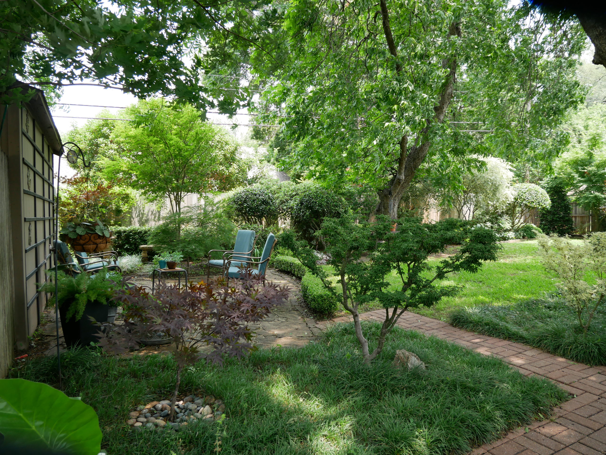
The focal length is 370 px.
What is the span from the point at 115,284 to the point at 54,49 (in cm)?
234

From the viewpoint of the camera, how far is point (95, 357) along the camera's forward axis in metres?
3.18

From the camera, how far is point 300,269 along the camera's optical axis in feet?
26.5

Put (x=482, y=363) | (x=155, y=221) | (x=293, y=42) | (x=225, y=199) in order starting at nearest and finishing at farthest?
1. (x=482, y=363)
2. (x=293, y=42)
3. (x=225, y=199)
4. (x=155, y=221)

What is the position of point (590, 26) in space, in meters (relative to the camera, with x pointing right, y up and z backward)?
(0.61, 0.42, -0.78)

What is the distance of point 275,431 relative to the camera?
2.34 metres

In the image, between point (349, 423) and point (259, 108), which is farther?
point (259, 108)

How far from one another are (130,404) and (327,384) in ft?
4.84

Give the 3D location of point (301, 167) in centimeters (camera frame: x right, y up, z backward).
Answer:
(-2, 102, -625)

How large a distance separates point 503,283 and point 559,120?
306cm

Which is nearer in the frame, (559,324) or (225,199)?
(559,324)

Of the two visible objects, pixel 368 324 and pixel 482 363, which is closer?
pixel 482 363

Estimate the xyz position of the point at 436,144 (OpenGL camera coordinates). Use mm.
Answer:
(2071, 1292, -5754)

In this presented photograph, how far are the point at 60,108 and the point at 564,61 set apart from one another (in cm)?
1377

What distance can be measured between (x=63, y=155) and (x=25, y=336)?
4.61 metres

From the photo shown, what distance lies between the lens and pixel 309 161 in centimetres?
616

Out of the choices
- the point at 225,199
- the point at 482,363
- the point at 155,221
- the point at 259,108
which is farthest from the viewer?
the point at 155,221

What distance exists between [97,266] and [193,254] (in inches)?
95.3

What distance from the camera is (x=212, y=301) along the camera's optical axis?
2498mm

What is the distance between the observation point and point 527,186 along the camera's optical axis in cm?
1446

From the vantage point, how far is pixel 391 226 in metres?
3.57

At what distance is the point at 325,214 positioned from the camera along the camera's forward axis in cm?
1065

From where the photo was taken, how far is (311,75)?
5465 mm
